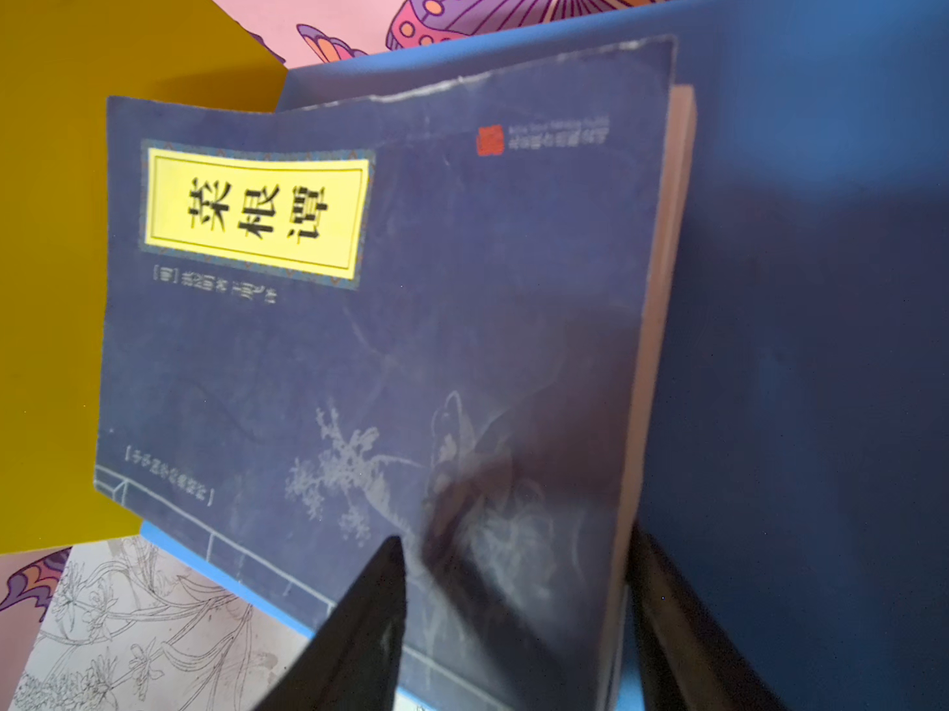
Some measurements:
Question: To push the yellow label at (276, 214) off the farther of the photo's left and right edges, which side of it do I poke, left or right? Answer in JSON.
Answer: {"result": "left"}

Question: Which side edge, left or right, would the yellow label at (276, 214) leave the frame through if it took the longest horizontal path out? Answer in JSON.
Answer: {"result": "right"}

